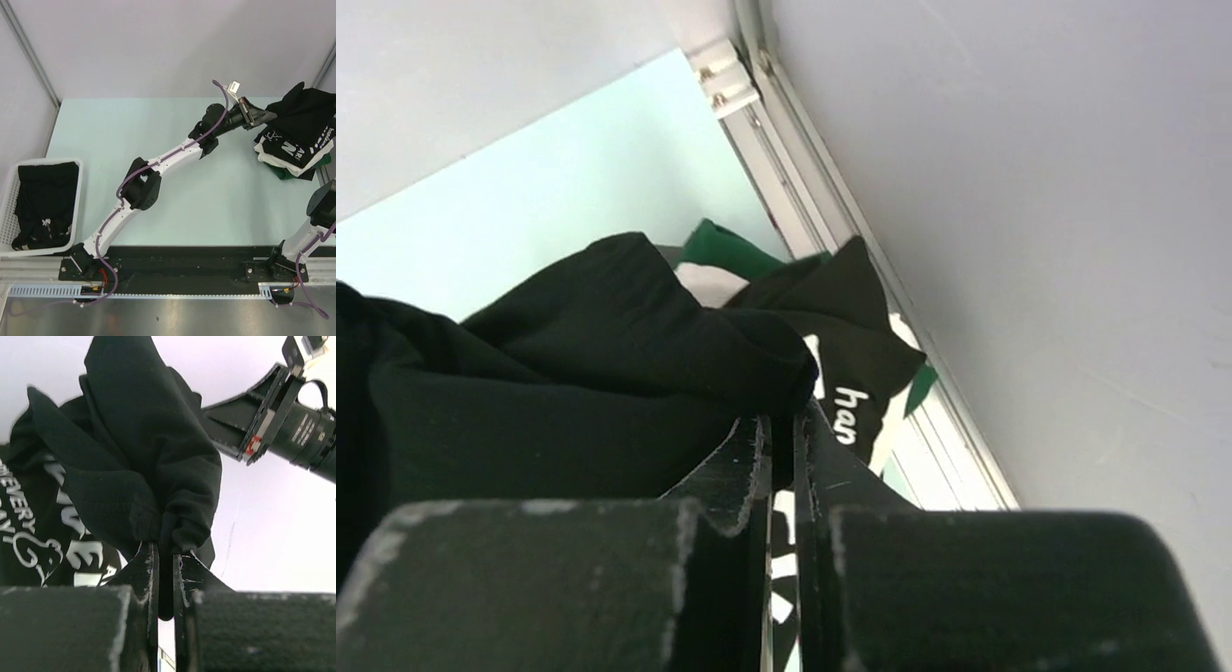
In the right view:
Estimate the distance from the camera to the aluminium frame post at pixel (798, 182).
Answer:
0.533m
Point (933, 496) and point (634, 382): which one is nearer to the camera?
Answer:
Point (634, 382)
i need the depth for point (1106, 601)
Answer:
0.030m
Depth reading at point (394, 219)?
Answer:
0.531m
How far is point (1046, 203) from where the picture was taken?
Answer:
0.227m
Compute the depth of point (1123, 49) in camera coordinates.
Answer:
0.157m
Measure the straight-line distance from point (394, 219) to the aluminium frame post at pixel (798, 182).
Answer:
0.394m
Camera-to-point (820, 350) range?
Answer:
0.270m
